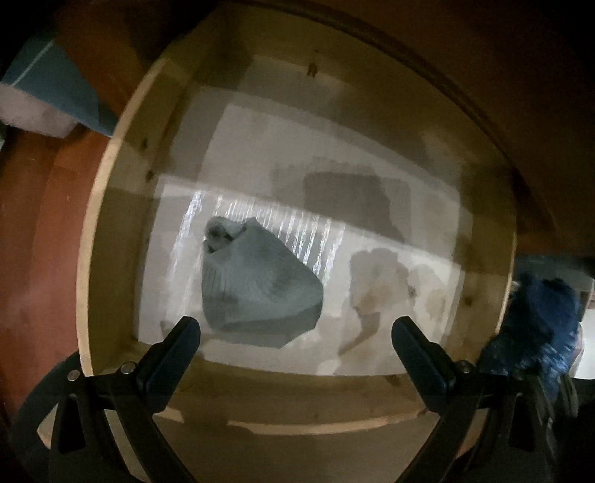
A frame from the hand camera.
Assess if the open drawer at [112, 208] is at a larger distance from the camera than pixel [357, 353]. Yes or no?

No

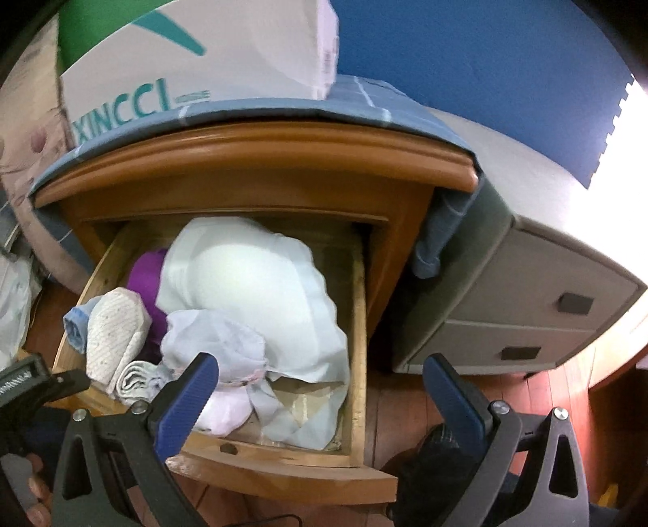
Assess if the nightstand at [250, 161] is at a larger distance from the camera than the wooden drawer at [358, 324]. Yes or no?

No

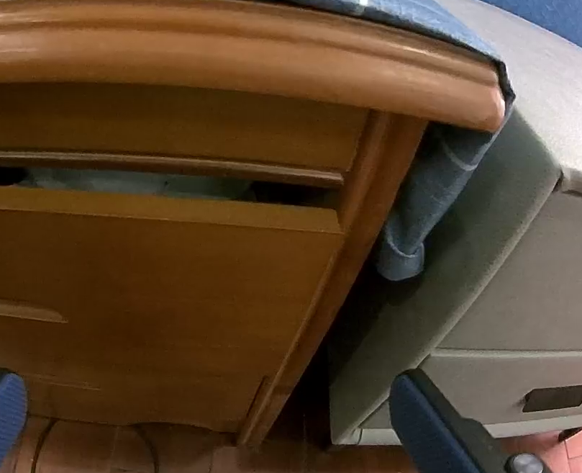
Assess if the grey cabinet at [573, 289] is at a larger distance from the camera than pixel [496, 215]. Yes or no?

Yes

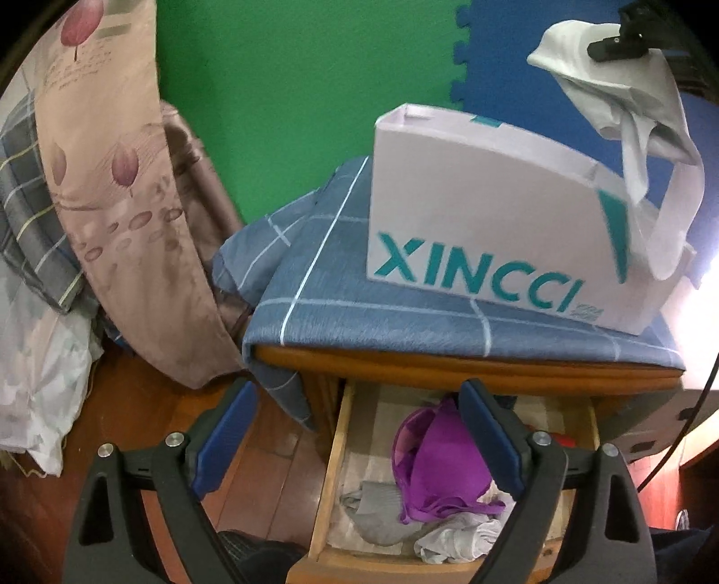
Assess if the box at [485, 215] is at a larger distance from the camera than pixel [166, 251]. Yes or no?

No

